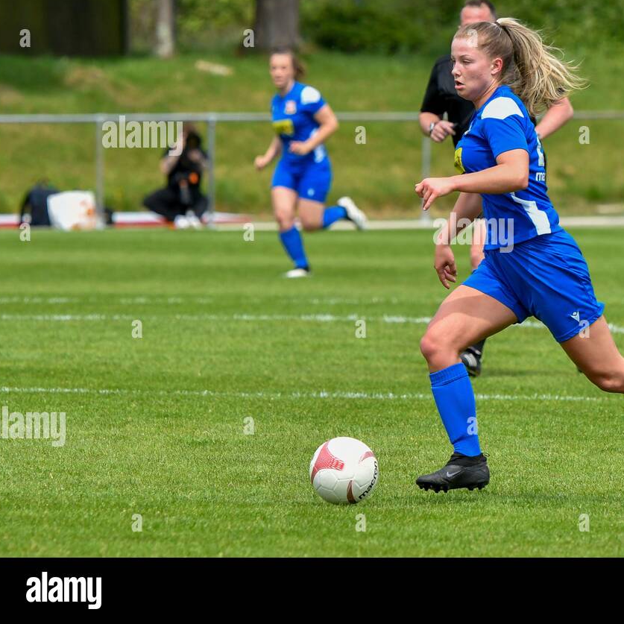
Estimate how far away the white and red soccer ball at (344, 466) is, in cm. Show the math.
Edges: (309, 470), (378, 470)
True span ≈ 28.2 cm
Apparent span = 378 - 309 = 69 px
Focal length ≈ 1670 px
Distance = focal length · true span / apparent span = 1670 · 28.2 / 69 = 682.5 cm
